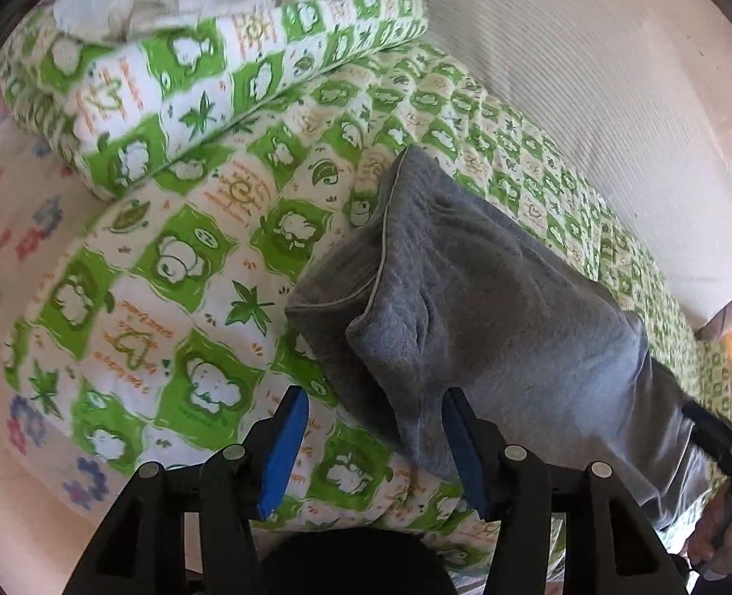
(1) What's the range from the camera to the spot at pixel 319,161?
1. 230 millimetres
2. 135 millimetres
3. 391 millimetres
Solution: 1
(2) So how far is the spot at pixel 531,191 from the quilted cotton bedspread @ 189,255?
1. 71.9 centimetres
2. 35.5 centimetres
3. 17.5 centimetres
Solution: 2
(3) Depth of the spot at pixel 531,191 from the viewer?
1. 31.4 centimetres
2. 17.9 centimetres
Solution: 1
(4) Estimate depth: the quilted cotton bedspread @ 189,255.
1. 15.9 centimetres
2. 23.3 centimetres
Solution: 1
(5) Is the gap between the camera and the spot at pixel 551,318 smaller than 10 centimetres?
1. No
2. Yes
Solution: 1
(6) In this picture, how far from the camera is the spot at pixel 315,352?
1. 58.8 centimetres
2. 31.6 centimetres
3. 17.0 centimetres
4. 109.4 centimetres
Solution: 3
